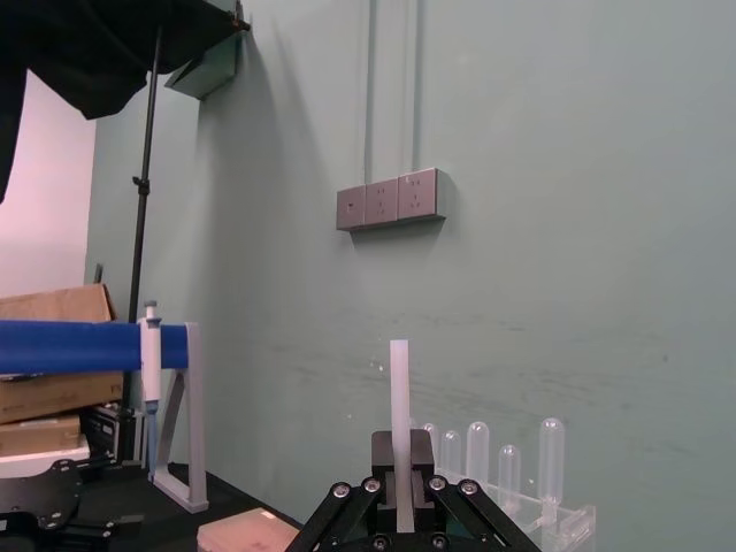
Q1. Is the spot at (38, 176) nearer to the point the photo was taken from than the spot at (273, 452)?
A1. No

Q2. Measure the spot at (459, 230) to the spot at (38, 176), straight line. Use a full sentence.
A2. The segment joining the spot at (459, 230) and the spot at (38, 176) has a length of 247.2 centimetres.

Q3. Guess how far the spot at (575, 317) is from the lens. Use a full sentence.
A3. The spot at (575, 317) lies at roughly 66.2 centimetres from the camera.

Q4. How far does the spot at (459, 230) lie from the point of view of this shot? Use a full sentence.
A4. The estimated depth of the spot at (459, 230) from the camera is 81.3 centimetres.

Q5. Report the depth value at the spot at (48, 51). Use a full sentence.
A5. The distance between the camera and the spot at (48, 51) comes out to 115.0 centimetres.

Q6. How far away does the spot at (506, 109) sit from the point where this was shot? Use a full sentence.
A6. The distance from the camera to the spot at (506, 109) is 76.6 centimetres.

